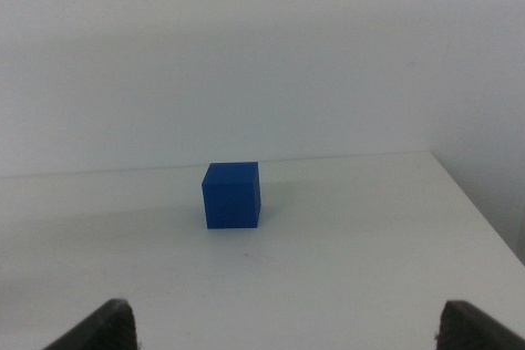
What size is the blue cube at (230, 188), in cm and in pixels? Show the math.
Actual span ≈ 6.7 cm
Opposite edges: (230, 163), (232, 228)
Apparent span = √((232 − 230)² + (228 − 163)²) = 65 px
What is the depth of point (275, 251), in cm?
45.5
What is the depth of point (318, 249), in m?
0.451
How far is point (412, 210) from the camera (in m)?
0.503
